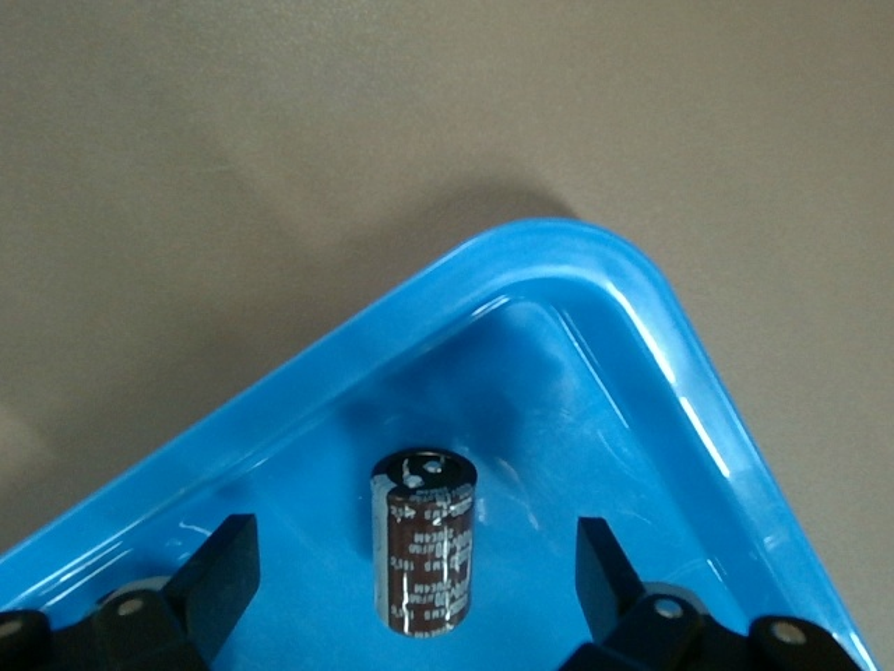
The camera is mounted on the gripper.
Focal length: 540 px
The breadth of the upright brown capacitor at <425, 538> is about 28 millimetres.
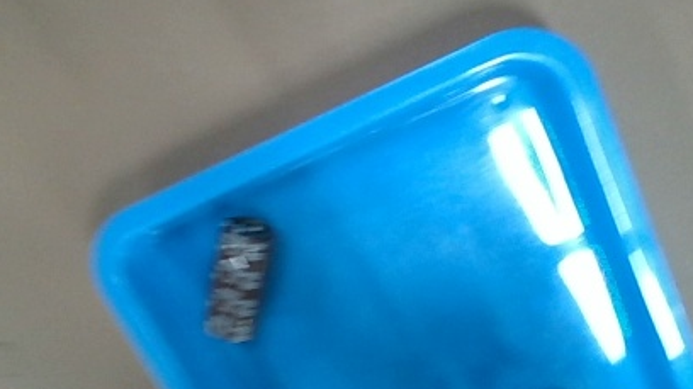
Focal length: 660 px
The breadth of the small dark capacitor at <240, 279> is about 29 millimetres.
